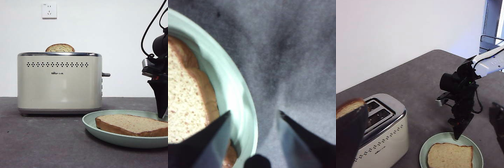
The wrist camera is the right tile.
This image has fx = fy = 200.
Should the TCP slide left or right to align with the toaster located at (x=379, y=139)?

Left

